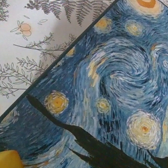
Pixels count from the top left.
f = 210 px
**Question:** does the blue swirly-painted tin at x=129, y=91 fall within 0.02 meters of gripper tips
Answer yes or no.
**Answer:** No.

